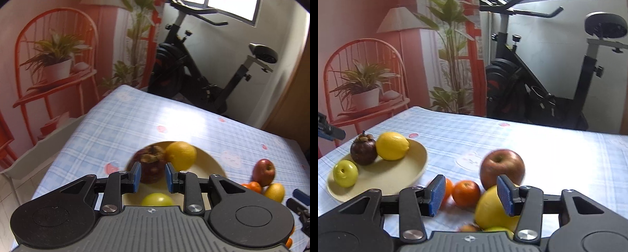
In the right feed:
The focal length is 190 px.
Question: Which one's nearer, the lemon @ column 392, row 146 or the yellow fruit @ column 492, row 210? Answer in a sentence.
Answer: I'd say the yellow fruit.

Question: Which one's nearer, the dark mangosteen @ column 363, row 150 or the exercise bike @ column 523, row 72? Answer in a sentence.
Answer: I'd say the dark mangosteen.

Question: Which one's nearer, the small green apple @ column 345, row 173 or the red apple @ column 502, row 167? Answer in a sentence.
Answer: I'd say the red apple.

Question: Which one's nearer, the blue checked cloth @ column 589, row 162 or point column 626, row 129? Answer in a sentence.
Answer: I'd say the blue checked cloth @ column 589, row 162.

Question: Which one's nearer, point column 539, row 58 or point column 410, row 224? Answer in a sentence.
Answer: I'd say point column 410, row 224.

